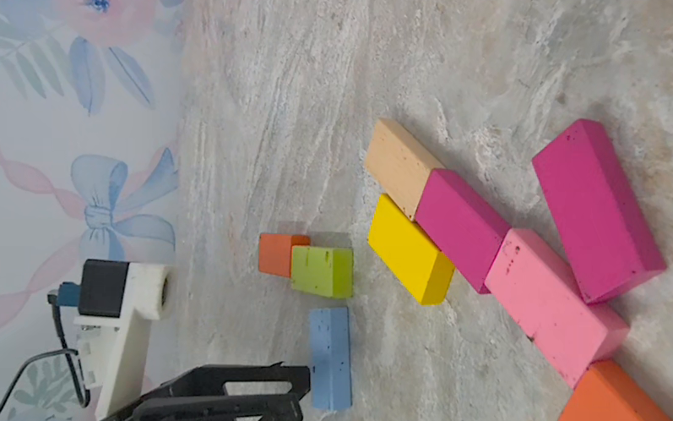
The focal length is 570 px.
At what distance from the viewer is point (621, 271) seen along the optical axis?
18.8 centimetres

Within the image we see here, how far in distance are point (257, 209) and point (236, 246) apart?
5.8 cm

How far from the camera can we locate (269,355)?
48.6cm

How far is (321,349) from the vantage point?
384mm

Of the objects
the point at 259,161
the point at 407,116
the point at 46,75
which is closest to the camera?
the point at 407,116

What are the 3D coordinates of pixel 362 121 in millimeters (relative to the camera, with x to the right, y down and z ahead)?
(19, -54, 377)

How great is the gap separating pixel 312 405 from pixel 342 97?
20.6cm

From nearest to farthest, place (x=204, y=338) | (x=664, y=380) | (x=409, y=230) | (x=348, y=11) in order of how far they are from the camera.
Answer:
(x=664, y=380) < (x=409, y=230) < (x=348, y=11) < (x=204, y=338)

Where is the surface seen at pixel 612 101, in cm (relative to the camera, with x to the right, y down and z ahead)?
(11.1, -4.1, 21.3)

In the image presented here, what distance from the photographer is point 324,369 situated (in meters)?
0.379

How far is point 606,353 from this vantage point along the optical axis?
0.200 m

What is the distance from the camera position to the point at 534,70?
0.251 metres

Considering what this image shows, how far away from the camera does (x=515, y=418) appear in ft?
0.821

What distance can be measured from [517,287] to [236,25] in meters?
0.441

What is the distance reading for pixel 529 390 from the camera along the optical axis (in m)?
0.243

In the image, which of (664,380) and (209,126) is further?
(209,126)

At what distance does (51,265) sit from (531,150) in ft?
2.156

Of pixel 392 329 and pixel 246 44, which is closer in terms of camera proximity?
pixel 392 329

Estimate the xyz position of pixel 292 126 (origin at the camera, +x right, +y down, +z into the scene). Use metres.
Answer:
(-0.031, -0.062, 0.468)

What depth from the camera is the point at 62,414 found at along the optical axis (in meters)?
0.749

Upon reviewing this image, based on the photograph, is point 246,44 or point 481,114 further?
point 246,44

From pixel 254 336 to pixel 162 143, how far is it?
1.244 ft

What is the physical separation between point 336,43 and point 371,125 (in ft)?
0.257
